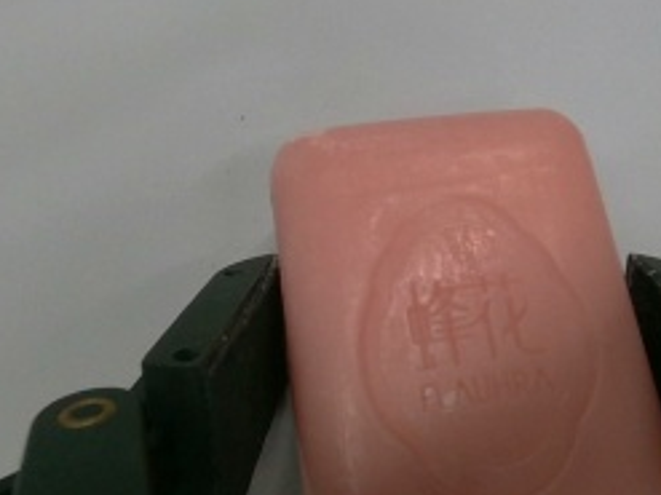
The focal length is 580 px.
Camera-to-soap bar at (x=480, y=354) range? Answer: Approx. 0.076 metres.
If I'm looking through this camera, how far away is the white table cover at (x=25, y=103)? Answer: Approx. 0.128 metres.
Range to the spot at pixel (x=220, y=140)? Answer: Approx. 0.124 metres.
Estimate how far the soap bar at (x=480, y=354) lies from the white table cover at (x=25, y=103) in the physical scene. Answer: Approx. 0.108 metres.
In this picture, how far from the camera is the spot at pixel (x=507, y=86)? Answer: Approx. 0.126 metres.
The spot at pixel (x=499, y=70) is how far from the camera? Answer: Approx. 0.128 metres.
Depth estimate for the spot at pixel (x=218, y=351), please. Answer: Approx. 0.071 metres.
